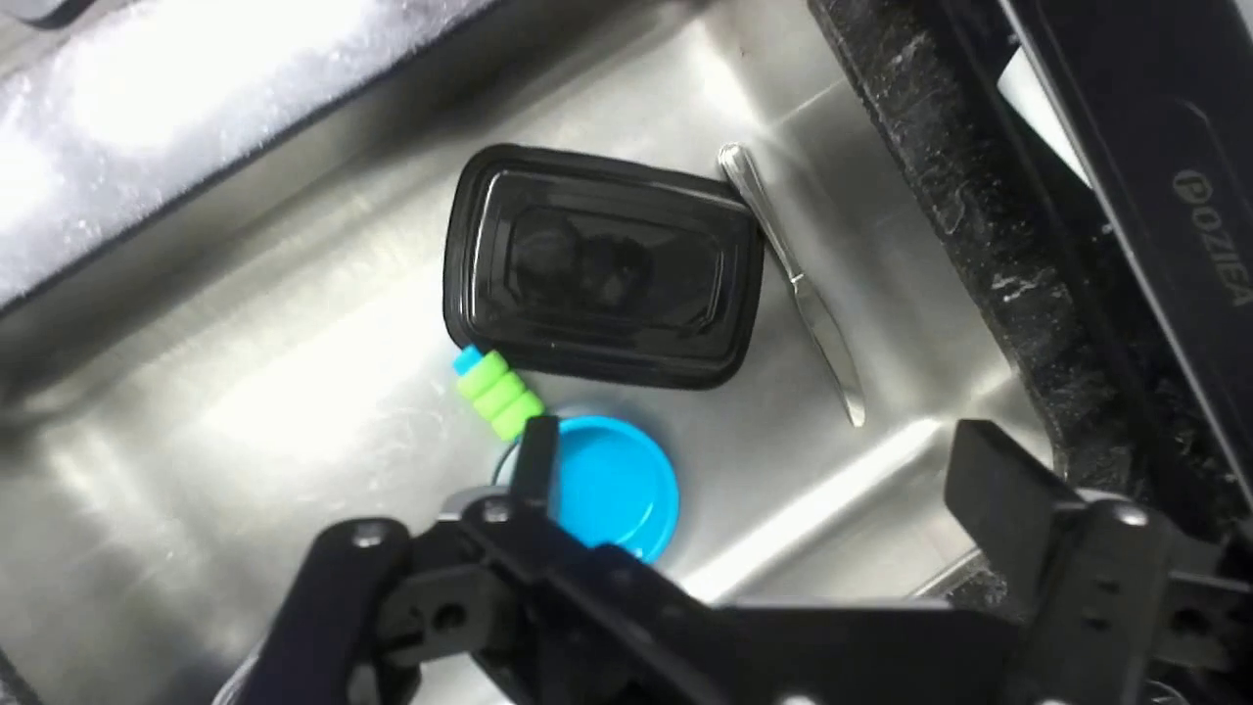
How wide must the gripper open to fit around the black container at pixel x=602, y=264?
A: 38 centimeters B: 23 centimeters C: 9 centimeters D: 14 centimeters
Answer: D
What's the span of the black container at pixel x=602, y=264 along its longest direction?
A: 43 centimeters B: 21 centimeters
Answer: B
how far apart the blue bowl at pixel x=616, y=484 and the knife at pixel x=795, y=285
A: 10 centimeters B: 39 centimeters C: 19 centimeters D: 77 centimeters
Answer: C
